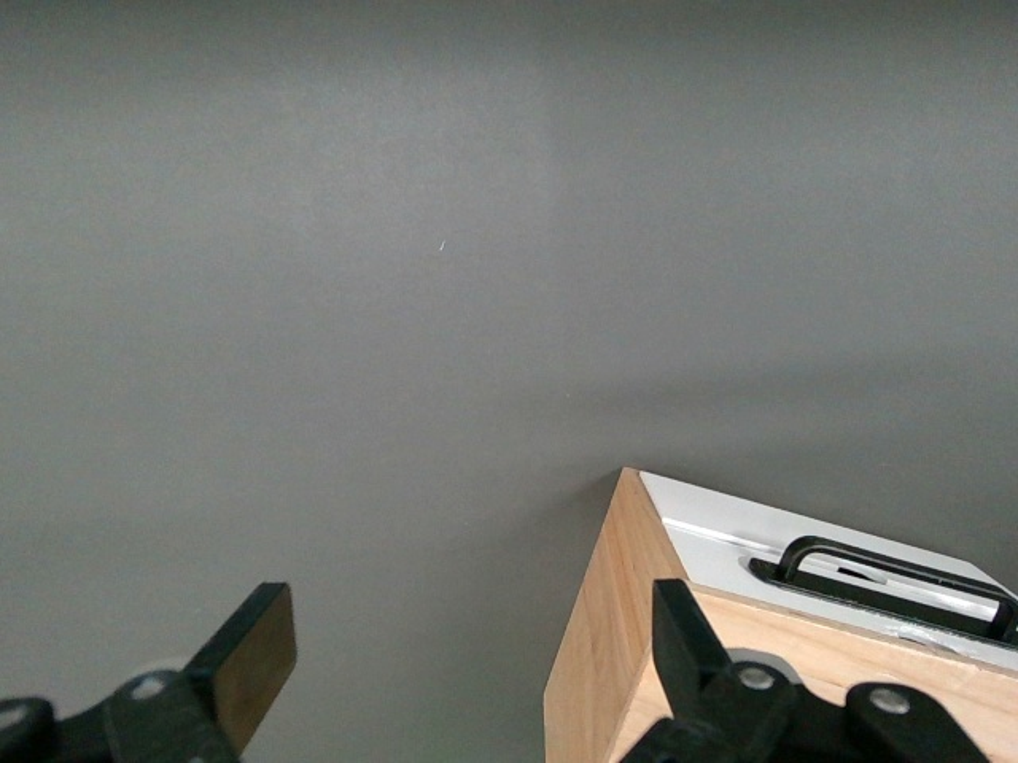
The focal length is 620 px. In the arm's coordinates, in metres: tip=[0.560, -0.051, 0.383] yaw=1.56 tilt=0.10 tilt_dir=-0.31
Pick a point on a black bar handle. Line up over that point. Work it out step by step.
Black bar handle: at (786, 573)
Where the gripper would land: (515, 376)
Offset right in the picture ≈ 0.182 m
Offset up in the picture ≈ -0.109 m
Picture right, in the arm's axes = (cos(yaw), sin(yaw)) = (cos(1.56), sin(1.56)) = (0.011, 1.000)
Picture up, in the arm's axes = (-sin(yaw), cos(yaw)) = (-1.000, 0.011)
Move = offset right × picture right + offset up × picture up = 0.182 × (0.011, 1.000) + (-0.109) × (-1.000, 0.011) = (0.111, 0.181) m
New position = tip + move = (0.560, -0.051) + (0.111, 0.181) = (0.671, 0.130) m
Length of the move = √(0.111² + 0.181²) = 0.212 m
Lined up before moving (within 0.02 m)? 0.212 ≥ 0.02, so no
